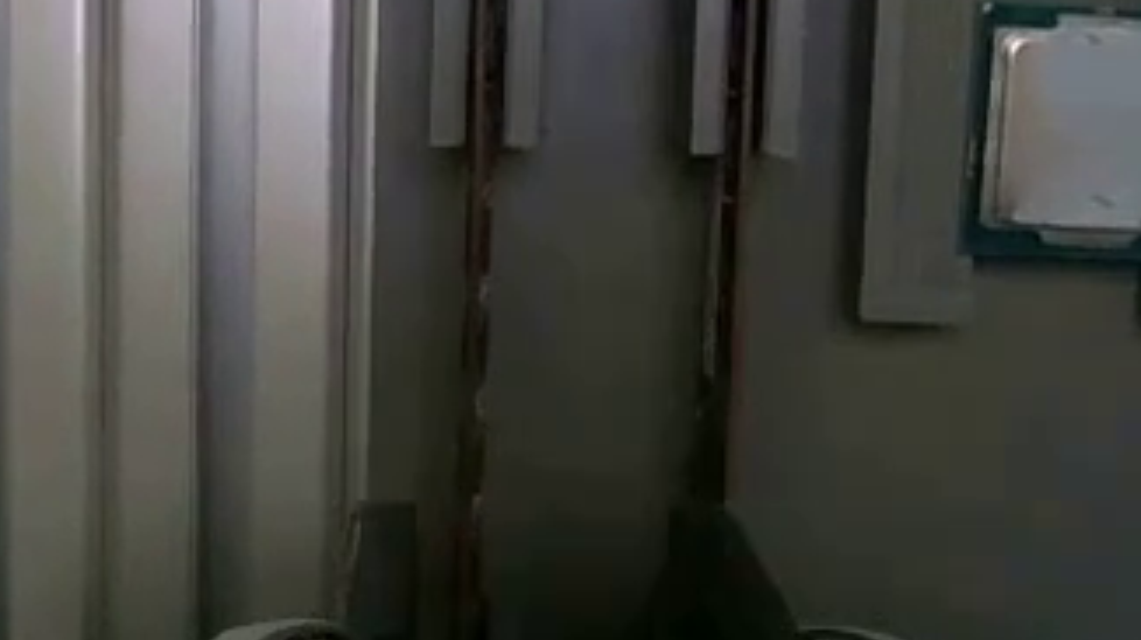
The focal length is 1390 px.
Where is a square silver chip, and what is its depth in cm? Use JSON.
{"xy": [1093, 145], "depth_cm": 19.9}
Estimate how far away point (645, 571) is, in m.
0.217
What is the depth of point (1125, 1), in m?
0.209
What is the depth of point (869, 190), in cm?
20.2
